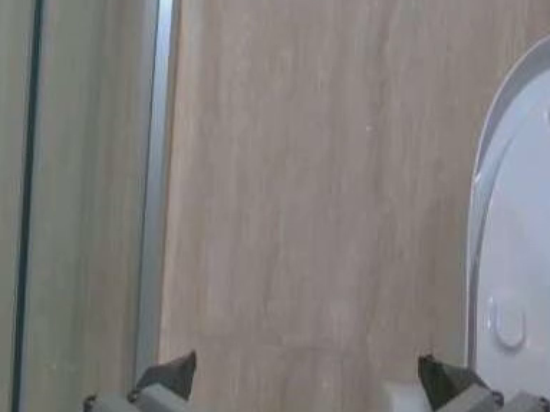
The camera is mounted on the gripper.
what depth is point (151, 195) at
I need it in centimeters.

77.9 centimetres

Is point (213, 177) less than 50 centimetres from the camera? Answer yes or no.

no

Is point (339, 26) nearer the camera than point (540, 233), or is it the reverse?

point (540, 233)

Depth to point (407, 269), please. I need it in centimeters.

79.3 centimetres

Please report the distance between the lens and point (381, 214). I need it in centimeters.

79.8 centimetres

